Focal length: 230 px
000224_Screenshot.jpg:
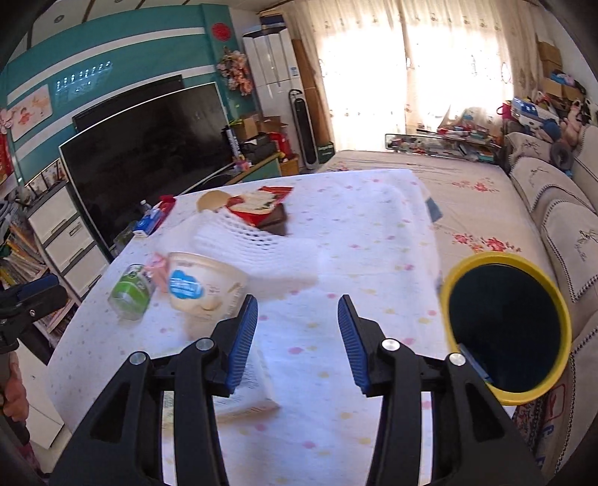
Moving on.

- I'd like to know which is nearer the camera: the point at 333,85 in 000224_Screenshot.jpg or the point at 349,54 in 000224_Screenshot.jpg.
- The point at 349,54 in 000224_Screenshot.jpg
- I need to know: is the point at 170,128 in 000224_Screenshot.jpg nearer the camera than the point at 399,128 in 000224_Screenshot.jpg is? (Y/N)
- Y
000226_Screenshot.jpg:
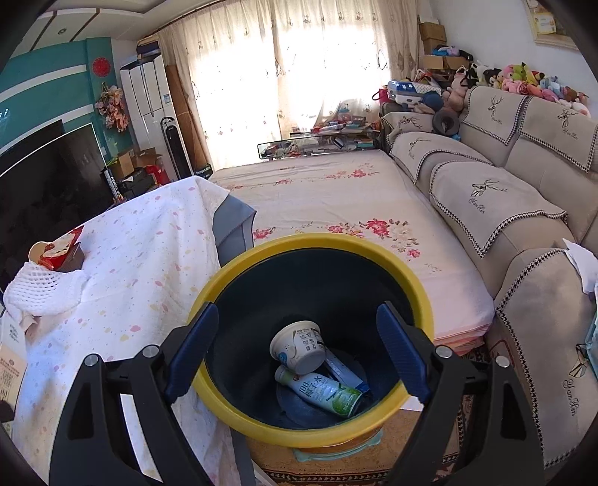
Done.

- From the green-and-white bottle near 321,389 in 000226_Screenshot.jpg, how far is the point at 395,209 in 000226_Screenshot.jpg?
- 3.6 ft
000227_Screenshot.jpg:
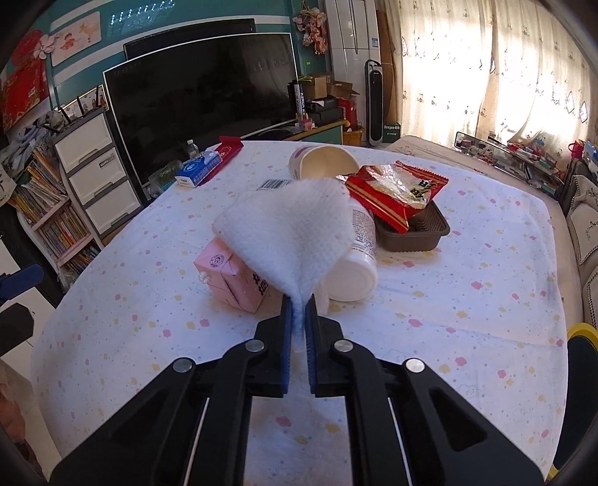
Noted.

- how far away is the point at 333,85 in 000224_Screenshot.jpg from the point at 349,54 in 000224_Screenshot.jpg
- 1.5 ft
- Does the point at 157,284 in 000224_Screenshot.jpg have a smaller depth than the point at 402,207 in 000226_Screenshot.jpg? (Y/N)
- Y
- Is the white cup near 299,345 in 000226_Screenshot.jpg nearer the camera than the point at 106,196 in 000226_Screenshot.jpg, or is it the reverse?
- The white cup near 299,345 in 000226_Screenshot.jpg
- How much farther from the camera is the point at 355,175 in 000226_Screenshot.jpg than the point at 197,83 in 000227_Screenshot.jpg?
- 1.6 ft
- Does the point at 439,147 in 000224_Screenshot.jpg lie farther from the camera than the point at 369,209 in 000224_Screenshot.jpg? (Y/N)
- Y
